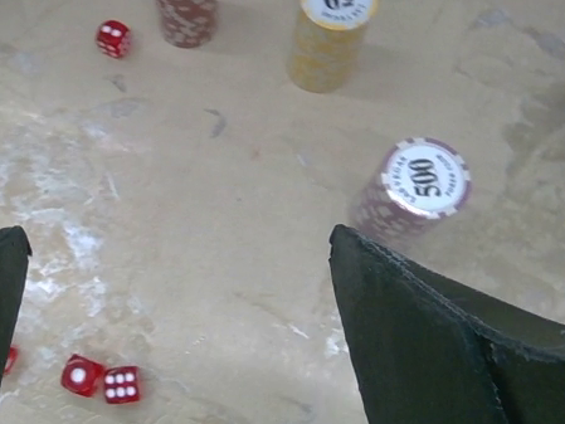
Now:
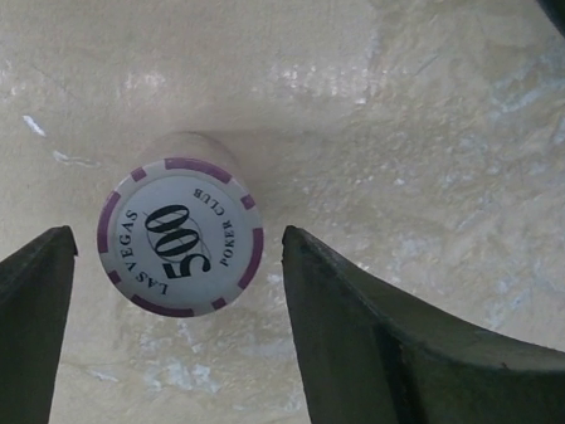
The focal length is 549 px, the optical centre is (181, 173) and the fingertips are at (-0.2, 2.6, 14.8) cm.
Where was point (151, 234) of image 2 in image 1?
[411, 170]
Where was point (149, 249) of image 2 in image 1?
[408, 177]
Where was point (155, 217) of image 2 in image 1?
[415, 162]
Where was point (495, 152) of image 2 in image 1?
out of view
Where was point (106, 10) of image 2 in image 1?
[358, 113]
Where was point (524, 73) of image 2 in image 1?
out of view
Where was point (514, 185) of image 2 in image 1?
out of view
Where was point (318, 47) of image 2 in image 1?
[477, 160]
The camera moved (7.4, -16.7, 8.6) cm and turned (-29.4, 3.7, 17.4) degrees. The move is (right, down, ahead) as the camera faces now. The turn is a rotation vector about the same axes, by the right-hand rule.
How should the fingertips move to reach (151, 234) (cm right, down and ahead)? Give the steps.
Same point in image 1: (411, 170)
Lens distortion: small
With the camera's turn undone = (411, 170) rotated by (29.4, -3.7, -17.4) degrees = (348, -212)
Parallax in y = -212 - 234 = -446 px
Pixels from centre = -212 - 173 = -385 px
Depth = (focal length * move down - pixels from centre * move ahead) / parallax = (549 * (-16.7) - (-385) * 8.6) / (-446) = (-9168.3 - (-3311)) / (-446) = -5857.3 / (-446) = 13.1 cm
Right of the camera = (x - centre x) * depth / focal length = (151 - 181) * 13.1 / 549 = -0.7 cm
Down from the camera = (y - centre y) * depth / focal length = (234 - 173) * 13.1 / 549 = 1.5 cm
Offset = (right, down, depth) - fingertips = (-0.7, 1.5, 13.1) - (-0.2, 2.6, 14.8) = (-0.5, -1.1, -1.7) cm
Between the fingers? no
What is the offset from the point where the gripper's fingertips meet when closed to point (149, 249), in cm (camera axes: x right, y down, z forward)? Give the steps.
Same point in image 1: (408, 177)
Lens distortion: small
With the camera's turn undone = (408, 177) rotated by (29.4, -3.7, -17.4) degrees = (345, -202)
Parallax in y = -202 - 249 = -451 px
Pixels from centre = -202 - 173 = -375 px
Depth = (focal length * move down - pixels from centre * move ahead) / parallax = (549 * (-16.7) - (-375) * 8.6) / (-451) = (-9168.3 - (-3225)) / (-451) = -5943.3 / (-451) = 13.2 cm
Right of the camera = (x - centre x) * depth / focal length = (149 - 181) * 13.2 / 549 = -0.8 cm
Down from the camera = (y - centre y) * depth / focal length = (249 - 173) * 13.2 / 549 = 1.8 cm
Offset = (right, down, depth) - fingertips = (-0.8, 1.8, 13.2) - (-0.2, 2.6, 14.8) = (-0.6, -0.8, -1.6) cm
Between the fingers? maybe
